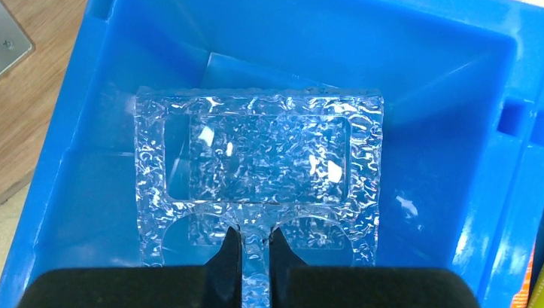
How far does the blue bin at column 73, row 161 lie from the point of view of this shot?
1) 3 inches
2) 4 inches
2)
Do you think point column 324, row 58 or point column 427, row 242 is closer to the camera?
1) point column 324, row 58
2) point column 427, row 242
2)
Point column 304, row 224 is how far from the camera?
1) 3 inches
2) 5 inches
2)
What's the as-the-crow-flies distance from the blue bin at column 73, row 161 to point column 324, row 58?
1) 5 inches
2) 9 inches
1)
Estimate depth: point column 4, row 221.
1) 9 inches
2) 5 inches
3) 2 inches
1)
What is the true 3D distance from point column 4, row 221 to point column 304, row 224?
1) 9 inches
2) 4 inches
1)
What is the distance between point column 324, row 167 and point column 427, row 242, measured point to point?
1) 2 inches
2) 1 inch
1)
